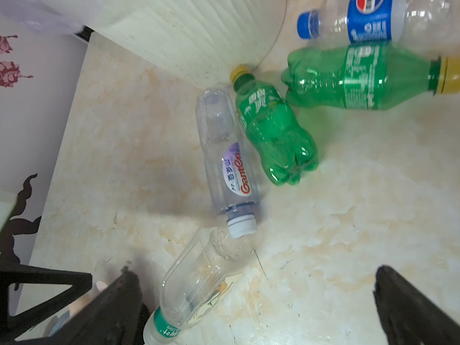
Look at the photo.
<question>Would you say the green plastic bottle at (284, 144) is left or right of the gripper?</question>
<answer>right</answer>
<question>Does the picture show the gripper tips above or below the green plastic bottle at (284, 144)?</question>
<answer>below</answer>
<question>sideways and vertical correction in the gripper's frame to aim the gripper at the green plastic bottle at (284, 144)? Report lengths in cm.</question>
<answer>3.1 centimetres to the right; 2.3 centimetres down</answer>
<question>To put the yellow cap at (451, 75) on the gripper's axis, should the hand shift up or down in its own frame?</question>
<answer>up</answer>
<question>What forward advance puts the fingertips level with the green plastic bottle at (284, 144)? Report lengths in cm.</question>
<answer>15.7 centimetres</answer>
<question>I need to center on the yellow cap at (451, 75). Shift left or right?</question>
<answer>right</answer>
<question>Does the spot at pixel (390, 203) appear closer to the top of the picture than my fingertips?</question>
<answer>yes</answer>
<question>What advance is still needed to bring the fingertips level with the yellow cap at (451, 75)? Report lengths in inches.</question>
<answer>5.5 inches</answer>
